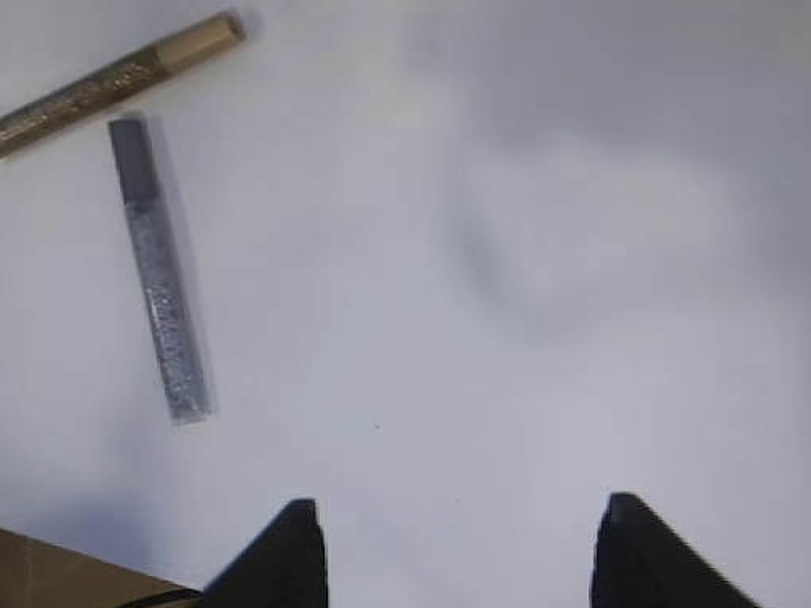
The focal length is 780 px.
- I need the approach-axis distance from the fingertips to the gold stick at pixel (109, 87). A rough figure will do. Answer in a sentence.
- In the pointing direction, the distance still to close between the jaws and the gold stick at pixel (109, 87) is 244 mm.
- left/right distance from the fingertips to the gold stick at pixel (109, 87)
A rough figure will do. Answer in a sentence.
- The left-right offset of the gold stick at pixel (109, 87) with respect to the end effector is 137 mm to the left.
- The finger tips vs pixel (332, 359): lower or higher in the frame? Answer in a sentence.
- In the frame, the finger tips appear lower than pixel (332, 359).
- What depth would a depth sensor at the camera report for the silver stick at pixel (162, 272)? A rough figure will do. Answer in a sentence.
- From the viewpoint of this photo, the silver stick at pixel (162, 272) is 337 mm away.
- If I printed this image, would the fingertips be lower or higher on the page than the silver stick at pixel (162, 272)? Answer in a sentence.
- The fingertips are lower in the image.
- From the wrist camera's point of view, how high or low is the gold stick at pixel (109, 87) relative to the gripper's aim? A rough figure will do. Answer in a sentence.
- On the wrist cam picture, the gold stick at pixel (109, 87) is away from where the fingers aim, vertically, by 39 mm up.
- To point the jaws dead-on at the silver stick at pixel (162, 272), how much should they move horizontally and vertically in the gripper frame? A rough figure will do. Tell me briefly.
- It's 121 mm to the left and 34 mm down.
